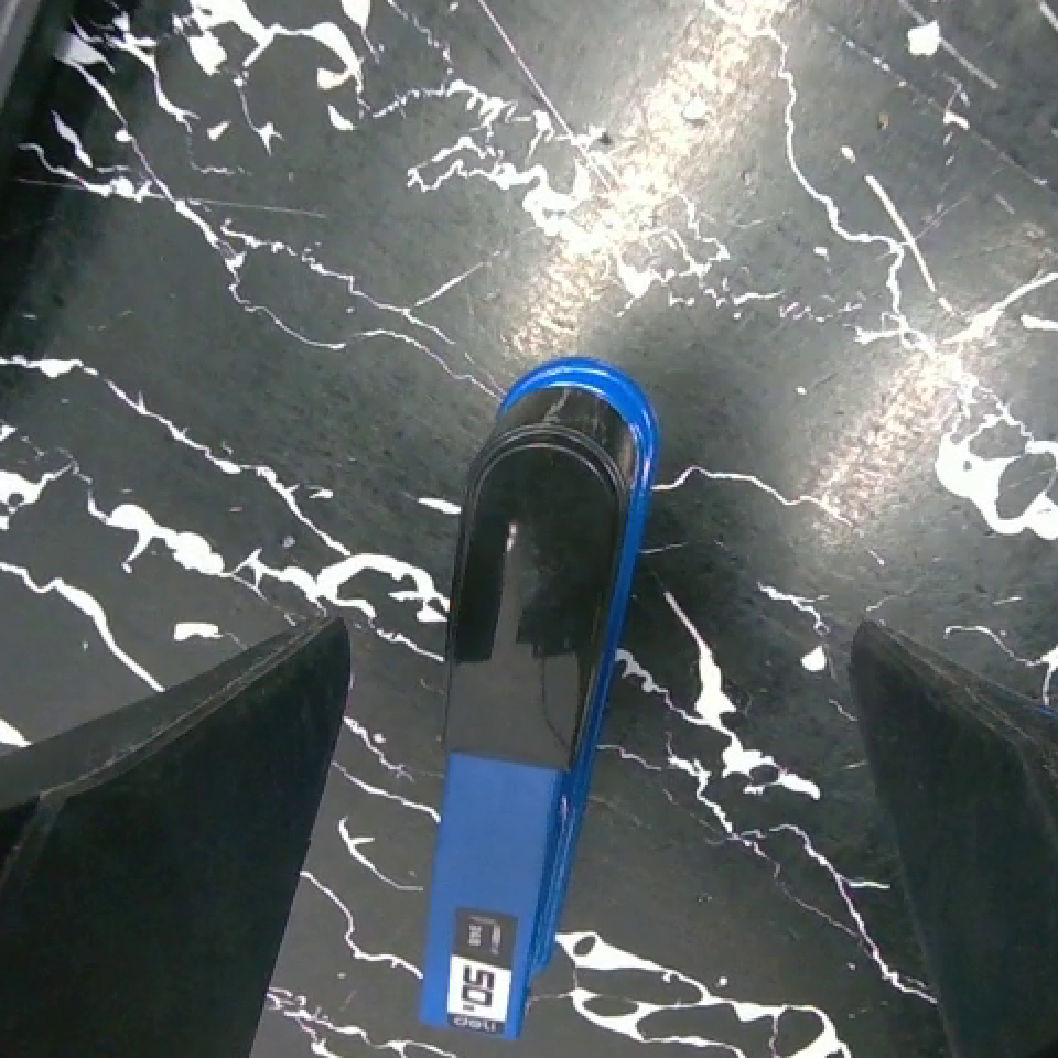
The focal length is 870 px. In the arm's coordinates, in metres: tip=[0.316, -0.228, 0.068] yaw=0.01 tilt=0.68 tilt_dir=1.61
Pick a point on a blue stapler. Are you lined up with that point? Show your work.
Blue stapler: pixel (565, 468)
Spot straight below the gripper: (599, 641)
Error right in the picture ≈ -0.005 m
Error up in the picture ≈ 0.031 m
Picture right, in the arm's axes = (cos(yaw), sin(yaw)) = (cos(0.01), sin(0.01)) = (1.000, 0.010)
Picture up, in the arm's axes = (-sin(yaw), cos(yaw)) = (-0.010, 1.000)
Move = error right · picture right + error up · picture up = -0.005 · (1.000, 0.010) + 0.031 · (-0.010, 1.000) = (-0.005, 0.031) m
Target = tip + move = (0.316, -0.228) + (-0.005, 0.031) = (0.311, -0.197) m
Length of the move = √((-0.005)² + 0.031²) = 0.031 m
Lined up (within 0.02 m)? 0.031 ≥ 0.02, so no
